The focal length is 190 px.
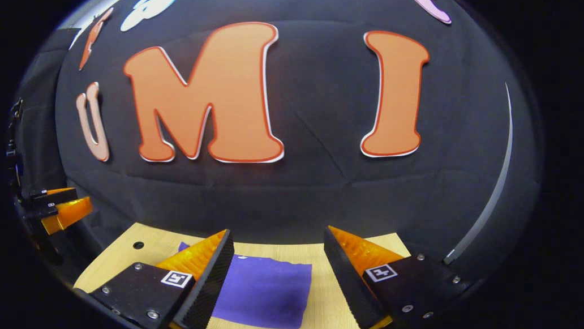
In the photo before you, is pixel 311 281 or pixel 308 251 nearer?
pixel 311 281

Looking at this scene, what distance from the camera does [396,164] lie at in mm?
384

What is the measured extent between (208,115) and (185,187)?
226mm

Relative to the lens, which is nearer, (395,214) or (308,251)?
(395,214)

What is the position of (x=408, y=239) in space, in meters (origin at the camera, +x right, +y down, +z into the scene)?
(0.481, 0.344, 0.563)

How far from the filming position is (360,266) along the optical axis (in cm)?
8.6

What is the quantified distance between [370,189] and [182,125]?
45.7 cm

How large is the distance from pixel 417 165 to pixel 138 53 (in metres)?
0.732

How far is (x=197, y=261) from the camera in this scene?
0.286 ft

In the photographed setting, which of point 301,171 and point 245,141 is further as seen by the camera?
point 301,171

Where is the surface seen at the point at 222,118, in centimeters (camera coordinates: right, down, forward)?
(-12.6, -9.5, 30.6)

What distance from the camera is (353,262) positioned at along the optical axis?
0.302 feet

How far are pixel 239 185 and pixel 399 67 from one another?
453 millimetres

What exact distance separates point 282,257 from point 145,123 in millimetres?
571

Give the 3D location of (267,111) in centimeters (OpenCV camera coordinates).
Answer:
(-4.1, -10.6, 30.7)

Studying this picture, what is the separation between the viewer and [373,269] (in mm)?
75

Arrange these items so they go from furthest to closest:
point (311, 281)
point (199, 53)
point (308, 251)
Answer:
point (308, 251) → point (311, 281) → point (199, 53)

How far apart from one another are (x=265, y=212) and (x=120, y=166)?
0.468m

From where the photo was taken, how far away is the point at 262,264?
463 millimetres

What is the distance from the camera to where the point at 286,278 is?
41.3 cm

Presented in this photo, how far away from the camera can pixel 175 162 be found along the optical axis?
0.355 m

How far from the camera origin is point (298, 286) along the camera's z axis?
1.264ft

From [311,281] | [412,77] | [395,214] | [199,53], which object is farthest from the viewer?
[395,214]
